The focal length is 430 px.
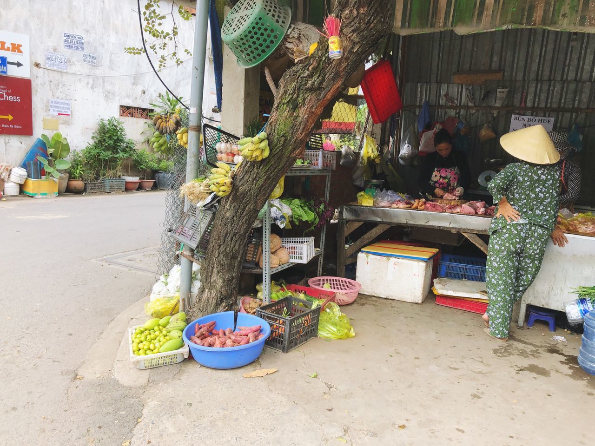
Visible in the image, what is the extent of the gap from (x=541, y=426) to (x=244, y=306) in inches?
102

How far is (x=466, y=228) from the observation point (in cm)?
489

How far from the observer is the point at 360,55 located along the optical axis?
3.52 meters

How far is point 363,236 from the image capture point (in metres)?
5.56

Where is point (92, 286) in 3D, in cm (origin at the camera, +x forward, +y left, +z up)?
(534, 256, -80)

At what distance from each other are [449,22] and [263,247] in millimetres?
2830

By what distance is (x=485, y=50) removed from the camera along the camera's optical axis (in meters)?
7.04

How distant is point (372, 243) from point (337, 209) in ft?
2.65

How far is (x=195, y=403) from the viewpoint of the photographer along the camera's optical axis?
2973 millimetres

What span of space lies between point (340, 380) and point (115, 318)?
250 centimetres

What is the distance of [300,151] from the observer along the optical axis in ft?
12.3

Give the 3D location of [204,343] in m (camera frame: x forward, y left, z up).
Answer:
(3.46, 0.75, -0.97)

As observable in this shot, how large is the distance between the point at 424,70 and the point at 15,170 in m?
11.0

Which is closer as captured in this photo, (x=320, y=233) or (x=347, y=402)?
(x=347, y=402)

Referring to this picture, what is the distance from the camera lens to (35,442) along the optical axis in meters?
2.55

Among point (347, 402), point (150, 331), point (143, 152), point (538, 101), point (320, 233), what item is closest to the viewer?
point (347, 402)

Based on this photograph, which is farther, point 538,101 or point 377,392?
point 538,101

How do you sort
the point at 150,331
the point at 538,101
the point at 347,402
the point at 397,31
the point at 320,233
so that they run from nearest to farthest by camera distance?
the point at 347,402
the point at 150,331
the point at 397,31
the point at 320,233
the point at 538,101

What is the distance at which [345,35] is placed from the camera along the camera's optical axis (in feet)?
11.2

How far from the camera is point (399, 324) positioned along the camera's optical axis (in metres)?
4.50

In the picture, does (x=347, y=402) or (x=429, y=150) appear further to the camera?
(x=429, y=150)

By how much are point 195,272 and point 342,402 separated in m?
2.20

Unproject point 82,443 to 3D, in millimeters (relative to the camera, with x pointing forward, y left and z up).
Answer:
(2564, 1290, -1321)
